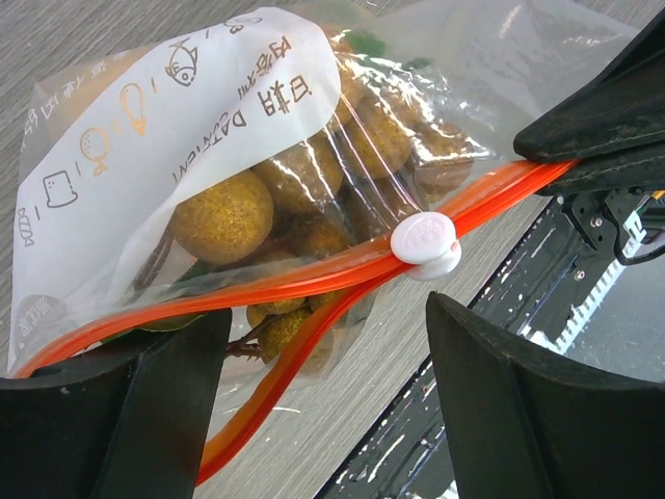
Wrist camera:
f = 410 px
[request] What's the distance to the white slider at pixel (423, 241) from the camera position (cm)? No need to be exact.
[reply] About 10 centimeters.
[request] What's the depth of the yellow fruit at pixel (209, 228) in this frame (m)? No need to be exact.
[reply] About 0.10 meters.
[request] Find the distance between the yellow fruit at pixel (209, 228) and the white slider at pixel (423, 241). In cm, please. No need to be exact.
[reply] About 5 centimeters.
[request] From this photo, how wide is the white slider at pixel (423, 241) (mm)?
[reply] About 15 millimeters.
